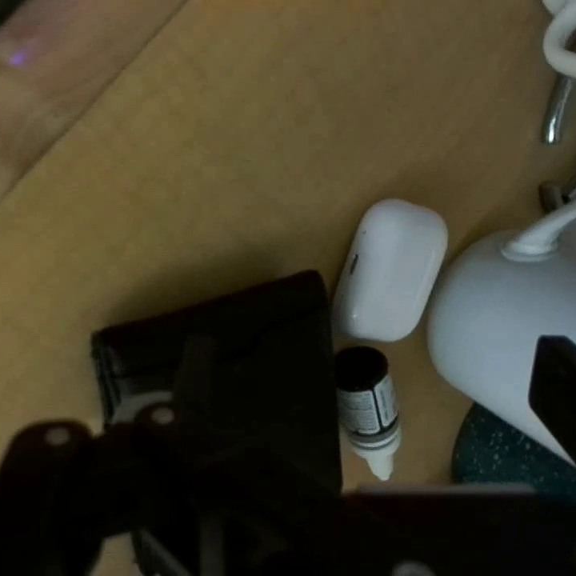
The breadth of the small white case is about 4.0 centimetres.
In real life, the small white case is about 6.2 centimetres long.
